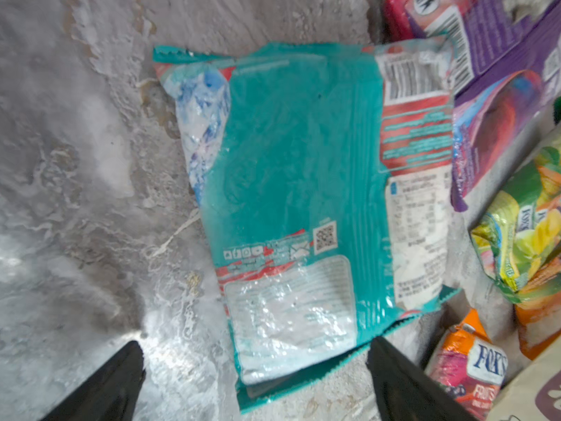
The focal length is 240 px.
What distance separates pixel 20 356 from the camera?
7.6 centimetres

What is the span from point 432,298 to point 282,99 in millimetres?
112

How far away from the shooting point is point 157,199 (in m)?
0.090

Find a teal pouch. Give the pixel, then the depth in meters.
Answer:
(289, 175), 0.089 meters

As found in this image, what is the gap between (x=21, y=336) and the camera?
0.075m

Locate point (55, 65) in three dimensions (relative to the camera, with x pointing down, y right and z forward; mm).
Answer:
(-43, -70, 67)

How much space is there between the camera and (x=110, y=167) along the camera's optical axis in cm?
8.0

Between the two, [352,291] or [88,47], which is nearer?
[88,47]

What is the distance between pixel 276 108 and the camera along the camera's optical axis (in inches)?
3.23

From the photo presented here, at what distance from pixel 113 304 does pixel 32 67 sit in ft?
0.265

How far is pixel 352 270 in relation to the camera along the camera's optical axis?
107mm

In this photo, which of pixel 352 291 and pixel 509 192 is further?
pixel 509 192

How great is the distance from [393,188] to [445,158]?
0.026 meters

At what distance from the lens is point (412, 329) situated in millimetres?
214

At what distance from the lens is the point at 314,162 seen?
0.299ft

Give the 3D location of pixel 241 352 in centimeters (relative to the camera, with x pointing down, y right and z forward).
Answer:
(6.1, -1.8, 10.6)

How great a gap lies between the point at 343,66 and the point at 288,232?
0.194ft
